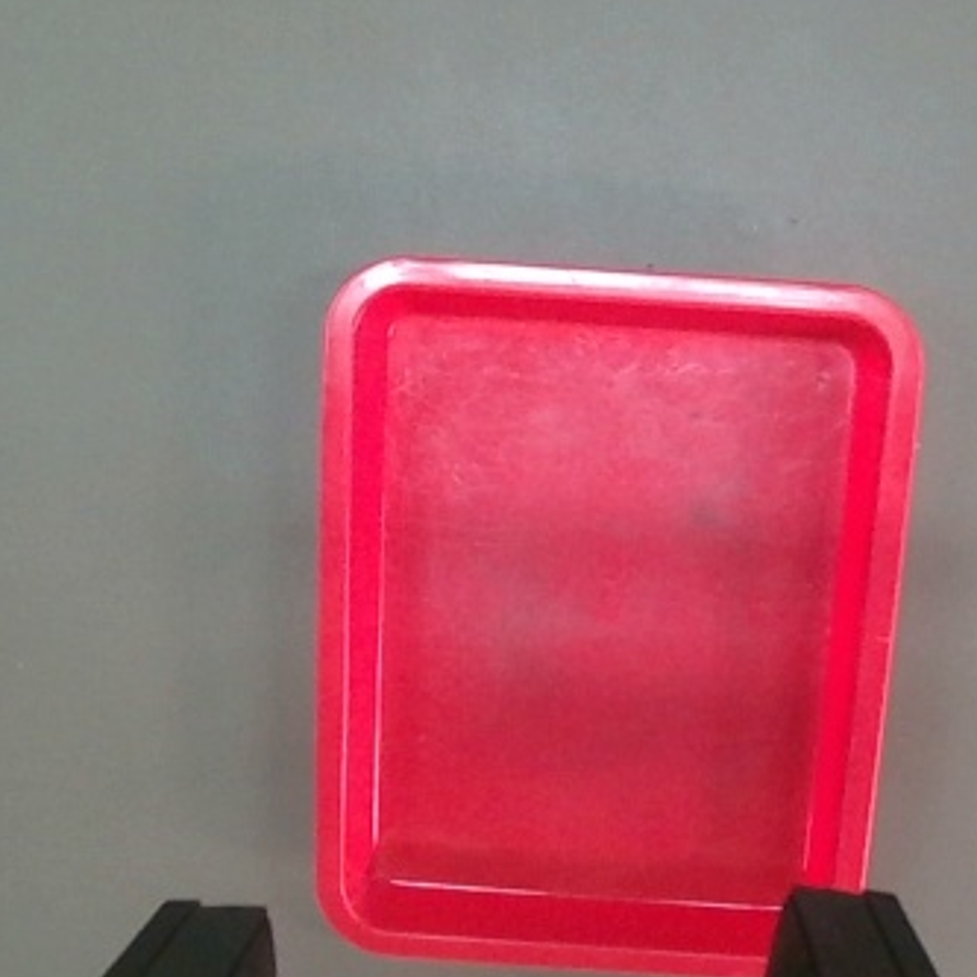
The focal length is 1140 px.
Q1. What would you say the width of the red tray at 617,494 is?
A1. Probably around 10.3 in.

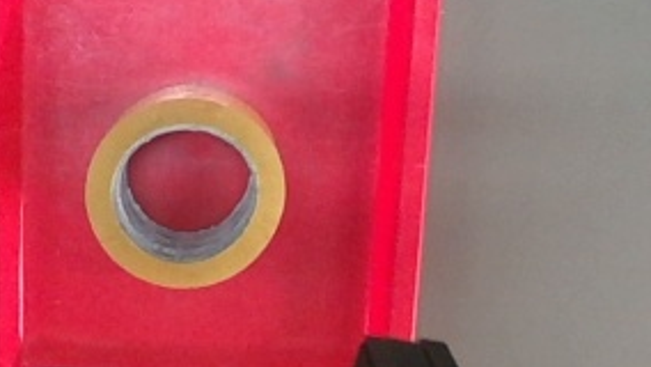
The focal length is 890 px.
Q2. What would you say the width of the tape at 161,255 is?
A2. Probably around 4.4 in.

